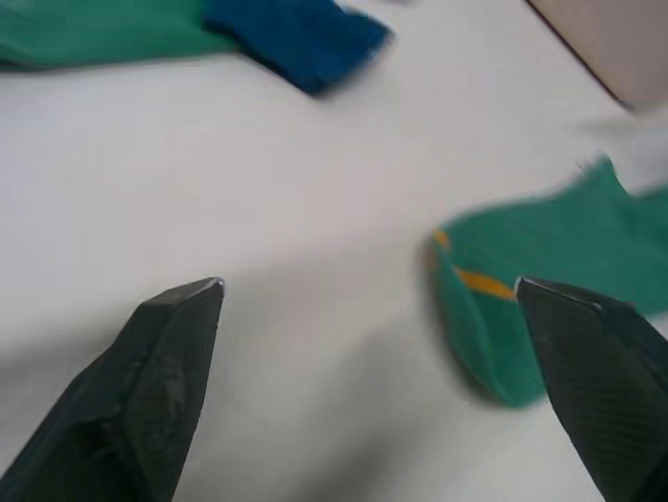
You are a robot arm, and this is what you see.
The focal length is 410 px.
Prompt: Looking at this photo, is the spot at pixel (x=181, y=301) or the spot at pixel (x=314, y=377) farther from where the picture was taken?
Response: the spot at pixel (x=314, y=377)

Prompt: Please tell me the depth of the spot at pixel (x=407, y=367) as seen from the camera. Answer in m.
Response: roughly 0.143 meters

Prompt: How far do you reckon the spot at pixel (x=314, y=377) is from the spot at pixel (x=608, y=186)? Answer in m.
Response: roughly 0.224 meters

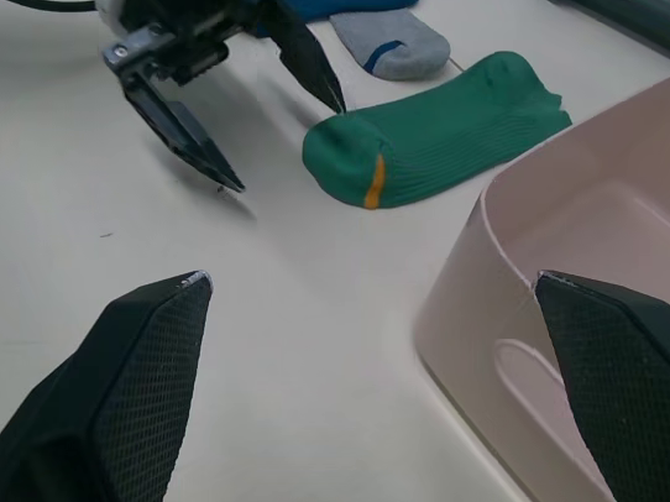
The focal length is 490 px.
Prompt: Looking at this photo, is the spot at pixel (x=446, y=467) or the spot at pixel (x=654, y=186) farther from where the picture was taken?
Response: the spot at pixel (x=654, y=186)

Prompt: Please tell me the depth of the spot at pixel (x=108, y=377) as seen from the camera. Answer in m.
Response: roughly 0.063 meters

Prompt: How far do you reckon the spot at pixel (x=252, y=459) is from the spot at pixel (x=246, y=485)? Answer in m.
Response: roughly 0.009 meters

